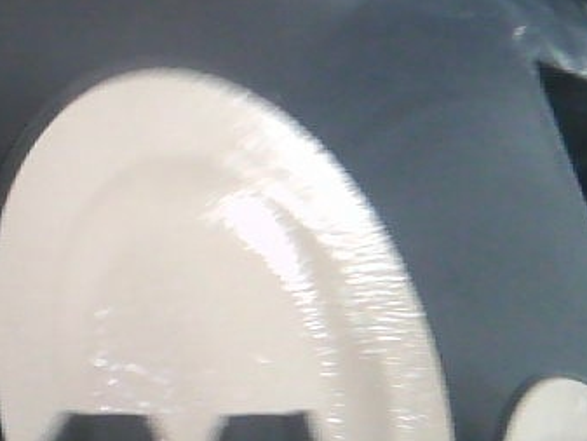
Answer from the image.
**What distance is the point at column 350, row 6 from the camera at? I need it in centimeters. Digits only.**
57.4

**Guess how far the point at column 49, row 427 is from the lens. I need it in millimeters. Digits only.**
229

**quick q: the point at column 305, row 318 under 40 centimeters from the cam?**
yes

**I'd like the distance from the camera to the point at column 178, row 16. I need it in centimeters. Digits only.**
43.4

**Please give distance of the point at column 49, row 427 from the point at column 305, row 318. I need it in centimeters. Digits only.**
13.2

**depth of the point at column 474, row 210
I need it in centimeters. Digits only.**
59.9

